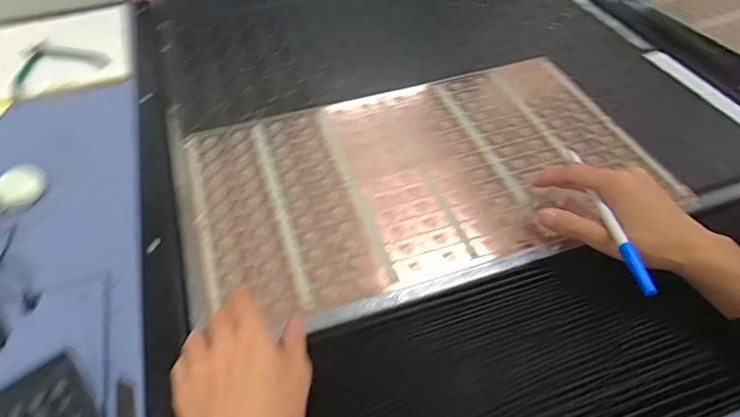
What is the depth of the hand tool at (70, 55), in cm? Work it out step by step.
Edges: (10, 96), (111, 59)
Physical size across the line of sight ≈ 15.6 cm
Size in pixels = √((111 - 10)² + (96 - 59)²) = 108 px
Focal length ≈ 500 px
Distance from the camera = focal length × physical size / size in pixels = 500 × 15.6 / 108 = 72.2 cm
